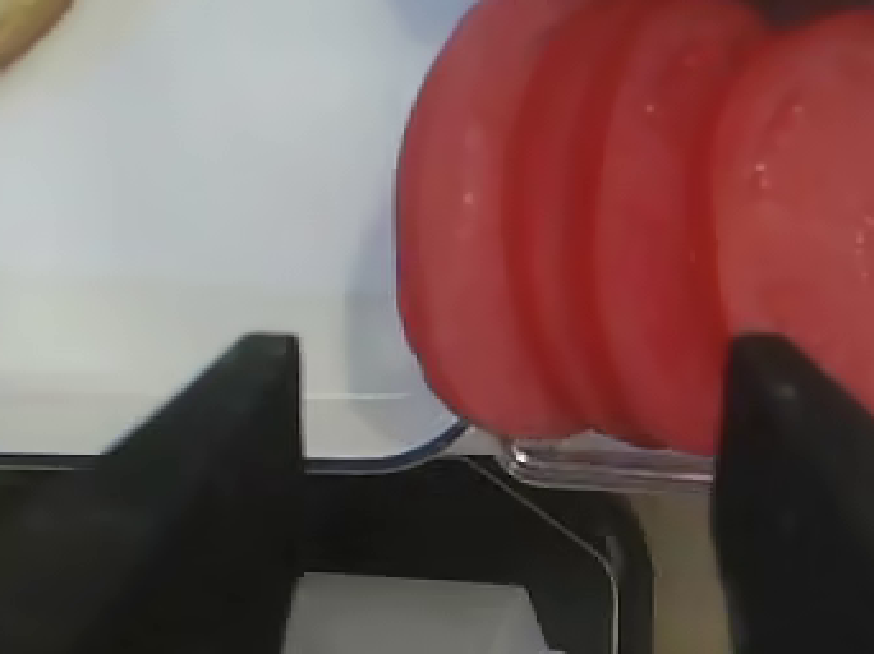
Do I correct left or right to get aligned with the thin red tomato slice @ (x=652, y=279)?
Answer:
Right
Along the gripper's pointing direction, how far is the fingertip plane from the thin red tomato slice @ (x=652, y=279), in cm?
Answer:
8.4 centimetres
